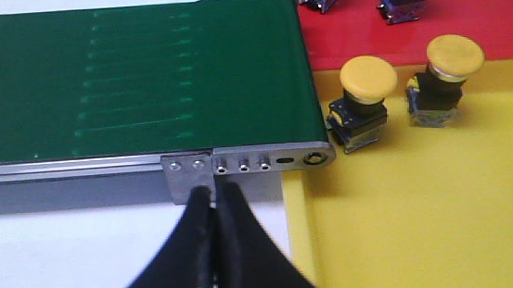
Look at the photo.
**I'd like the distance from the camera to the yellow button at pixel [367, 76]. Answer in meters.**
0.314

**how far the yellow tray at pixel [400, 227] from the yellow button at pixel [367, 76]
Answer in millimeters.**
110

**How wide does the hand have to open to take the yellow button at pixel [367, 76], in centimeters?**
3.5

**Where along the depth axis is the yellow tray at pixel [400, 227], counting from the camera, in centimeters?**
32.6

